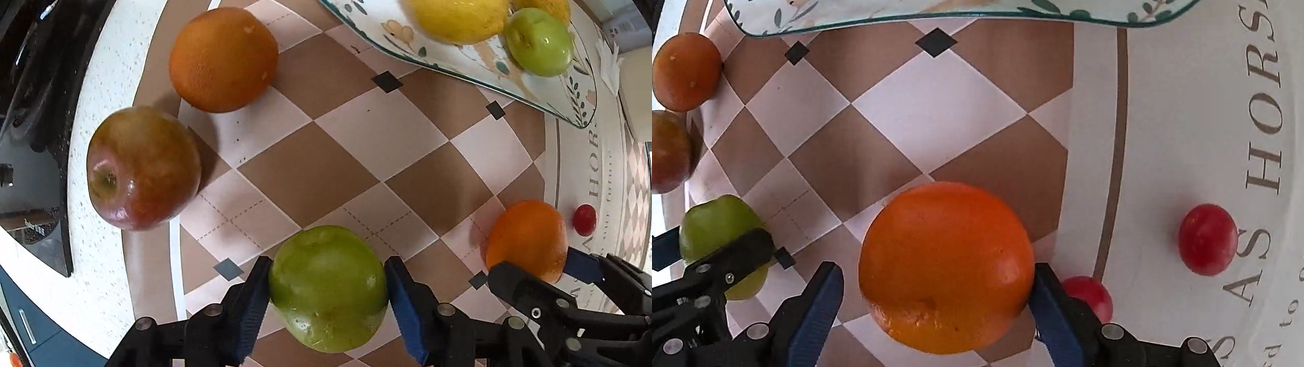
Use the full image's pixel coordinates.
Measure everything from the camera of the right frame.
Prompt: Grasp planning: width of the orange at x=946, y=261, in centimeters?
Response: 6.0 cm.

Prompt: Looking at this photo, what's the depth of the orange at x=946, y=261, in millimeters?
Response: 95 mm.

